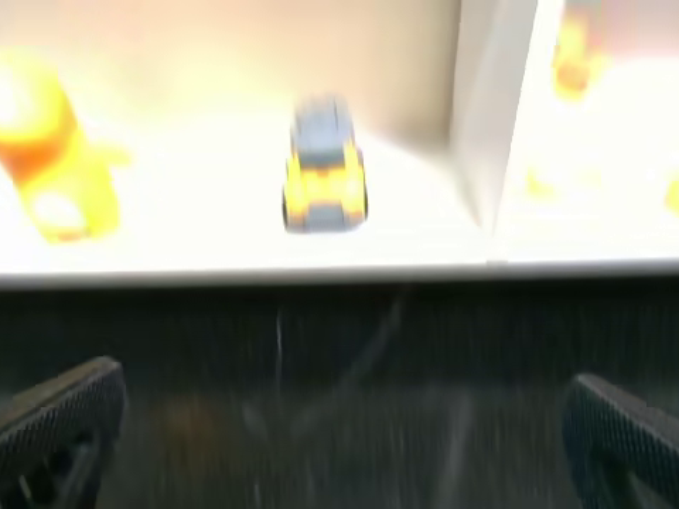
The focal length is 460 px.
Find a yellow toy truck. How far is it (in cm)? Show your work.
Pixel: (324, 192)
Endpoints: (287, 164), (362, 164)
Apparent span = 362 - 287 = 75 px
Actual span ≈ 5.7 cm
Depth = focal length * actual span / apparent span = 460 * 5.7 / 75 = 35.0 cm
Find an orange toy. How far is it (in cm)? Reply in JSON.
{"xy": [16, 115], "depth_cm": 28.2}
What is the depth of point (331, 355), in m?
0.376
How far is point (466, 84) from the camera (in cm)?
38.0
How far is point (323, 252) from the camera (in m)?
0.334
